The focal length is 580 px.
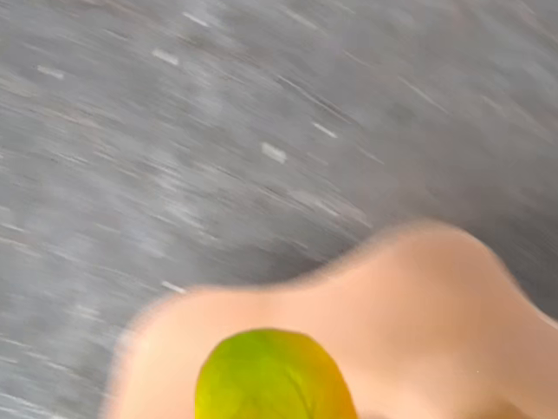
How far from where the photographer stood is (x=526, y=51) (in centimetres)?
29.2

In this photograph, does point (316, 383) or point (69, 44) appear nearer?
point (316, 383)

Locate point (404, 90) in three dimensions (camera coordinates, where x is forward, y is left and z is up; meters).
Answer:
(0.287, -0.062, 0.055)

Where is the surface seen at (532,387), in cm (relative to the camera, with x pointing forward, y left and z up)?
(21.0, -9.2, -6.0)

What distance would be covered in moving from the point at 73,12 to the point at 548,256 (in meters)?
0.258

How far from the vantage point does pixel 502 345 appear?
0.687ft

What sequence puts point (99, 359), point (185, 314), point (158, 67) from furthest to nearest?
1. point (158, 67)
2. point (99, 359)
3. point (185, 314)

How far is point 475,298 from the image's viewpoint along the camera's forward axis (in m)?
0.204

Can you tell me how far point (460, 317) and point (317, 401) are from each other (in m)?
0.133

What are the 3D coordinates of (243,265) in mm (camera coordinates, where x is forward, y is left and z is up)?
(264, 16, -24)

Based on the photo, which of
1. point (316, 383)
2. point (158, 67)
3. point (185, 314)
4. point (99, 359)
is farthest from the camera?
point (158, 67)

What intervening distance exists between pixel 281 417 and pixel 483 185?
0.697ft

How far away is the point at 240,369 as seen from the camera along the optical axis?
96 millimetres

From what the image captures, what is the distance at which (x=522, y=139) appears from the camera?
0.916 feet

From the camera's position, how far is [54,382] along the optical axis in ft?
0.825

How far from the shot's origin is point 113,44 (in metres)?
0.295

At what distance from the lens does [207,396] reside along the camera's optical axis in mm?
98

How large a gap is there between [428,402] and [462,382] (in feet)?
0.052

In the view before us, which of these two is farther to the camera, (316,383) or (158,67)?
(158,67)

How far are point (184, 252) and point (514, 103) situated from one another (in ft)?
0.568

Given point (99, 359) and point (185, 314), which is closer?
point (185, 314)

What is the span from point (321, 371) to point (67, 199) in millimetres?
208

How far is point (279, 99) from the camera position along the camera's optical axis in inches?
11.26
